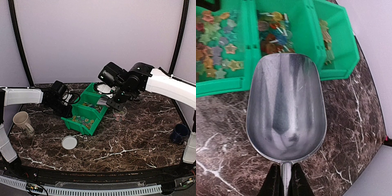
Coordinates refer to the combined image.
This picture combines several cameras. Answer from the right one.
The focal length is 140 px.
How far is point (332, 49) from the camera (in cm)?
34.3
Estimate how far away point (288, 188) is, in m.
0.063
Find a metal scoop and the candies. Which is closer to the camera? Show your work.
Metal scoop: at (286, 118), depth ≈ 9.6 cm
Candies: at (209, 51), depth ≈ 22.1 cm
Comparison: 9.6 < 22.1
Closer to the camera: metal scoop
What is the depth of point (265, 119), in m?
0.097
